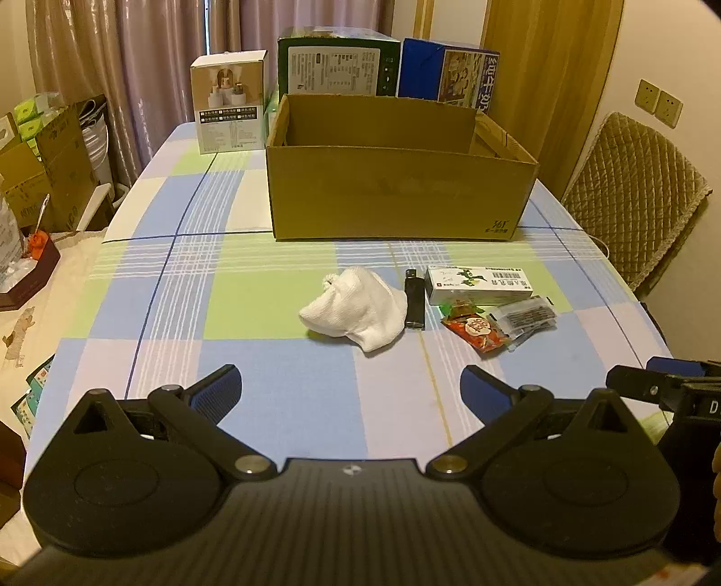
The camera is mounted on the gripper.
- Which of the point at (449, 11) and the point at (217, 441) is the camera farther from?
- The point at (449, 11).
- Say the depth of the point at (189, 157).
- 0.571 meters.
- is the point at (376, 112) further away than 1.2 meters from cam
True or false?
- False.
